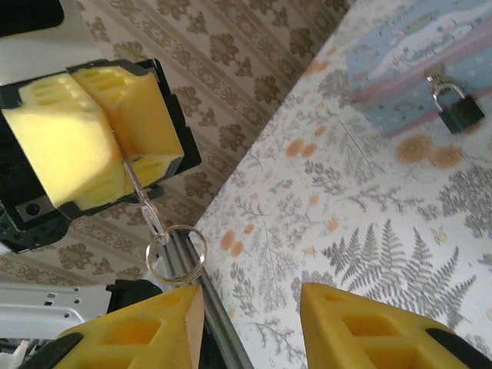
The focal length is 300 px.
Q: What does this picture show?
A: It shows yellow gripper fingers, some of them holding a slim metal object with a ring, near a padlocked pastel box on a floral-patterned surface.
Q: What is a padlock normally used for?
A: It is used to lock something shut so that others can't open it.
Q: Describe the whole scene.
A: A robot arm with yellow fingers holds a thin metal piece with a ring on it above a surface covered in a pale floral and fern pattern. A light blue and pink box with a dark padlock on its front sits at the upper right. Brown patterned wallpaper covers the wall behind.
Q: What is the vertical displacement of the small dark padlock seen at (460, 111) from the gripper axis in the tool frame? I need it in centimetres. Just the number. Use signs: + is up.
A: 1.1
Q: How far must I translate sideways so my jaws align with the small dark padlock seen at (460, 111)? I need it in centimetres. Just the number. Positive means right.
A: 21.7
